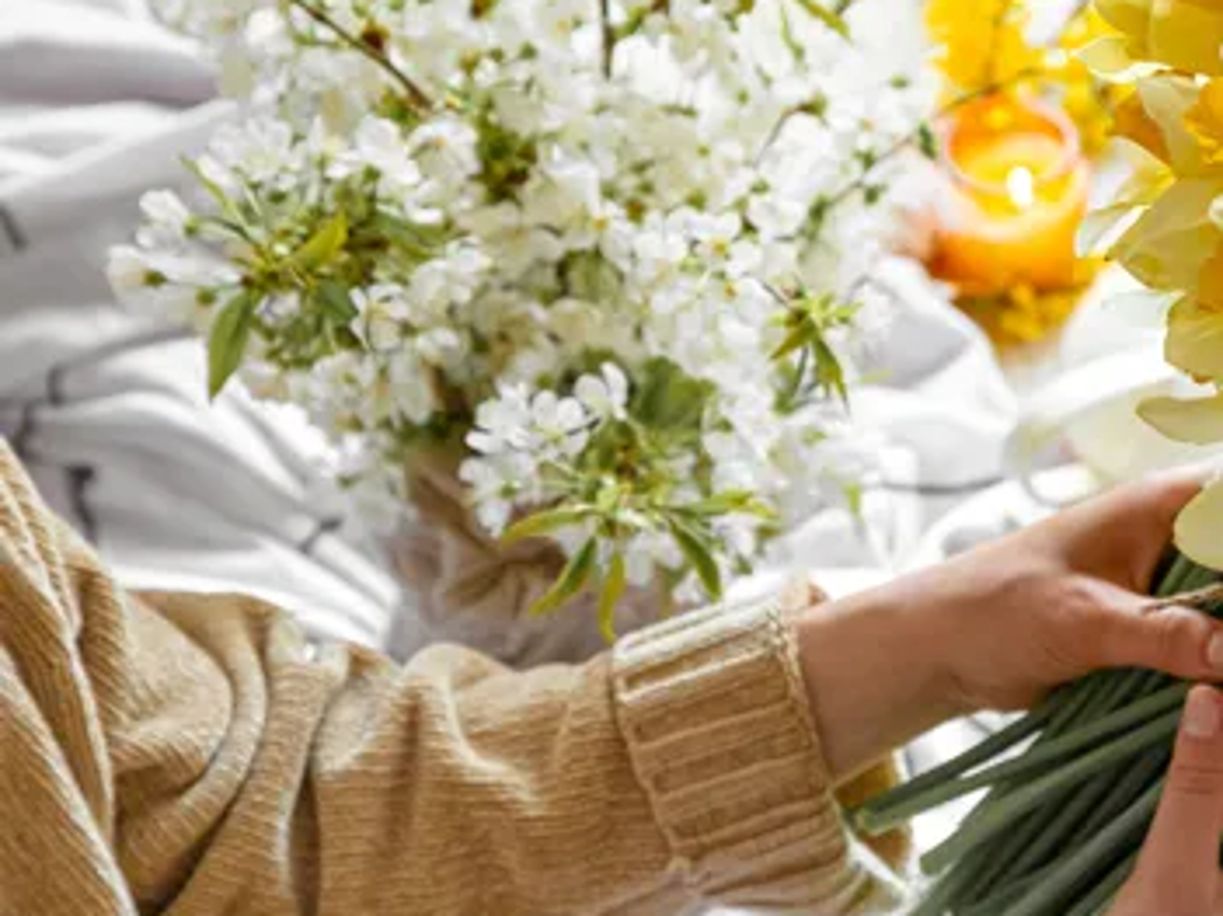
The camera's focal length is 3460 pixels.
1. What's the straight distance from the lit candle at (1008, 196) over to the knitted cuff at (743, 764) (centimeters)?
around 46.3 centimeters
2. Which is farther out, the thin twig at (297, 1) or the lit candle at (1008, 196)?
the lit candle
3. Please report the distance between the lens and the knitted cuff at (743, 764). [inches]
around 43.7 inches
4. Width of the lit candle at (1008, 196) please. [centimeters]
around 6.2 centimeters
